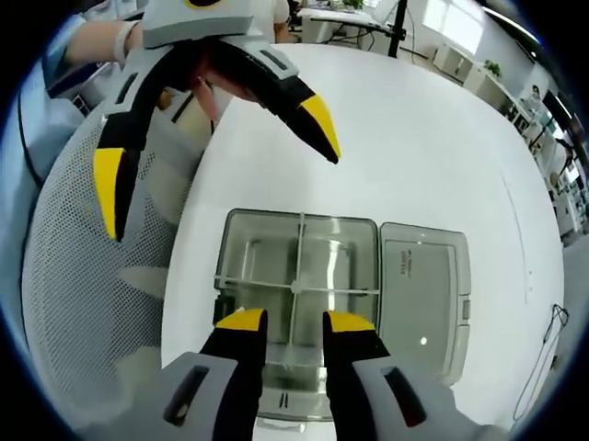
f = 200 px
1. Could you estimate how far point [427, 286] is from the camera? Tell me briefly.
In camera coordinates, point [427, 286] has a depth of 5.4 in.
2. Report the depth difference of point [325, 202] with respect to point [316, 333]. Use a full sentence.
The depth offset of point [325, 202] relative to point [316, 333] is 1.9 in.
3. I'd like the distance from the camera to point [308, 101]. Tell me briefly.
The range from the camera to point [308, 101] is 4.3 in.
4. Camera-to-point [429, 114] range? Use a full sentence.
Seen from the camera, point [429, 114] lies at a depth of 10.6 in.
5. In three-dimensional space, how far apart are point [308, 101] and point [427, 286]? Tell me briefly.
The distance of point [308, 101] from point [427, 286] is about 6.9 in.
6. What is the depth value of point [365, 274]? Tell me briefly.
Point [365, 274] has a depth from the camera of 5.8 in.
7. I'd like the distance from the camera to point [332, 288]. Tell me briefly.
Measured from the camera, point [332, 288] is 6.5 in away.
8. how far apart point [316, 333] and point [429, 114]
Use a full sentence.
The vector from point [316, 333] to point [429, 114] has a length of 16.3 in.
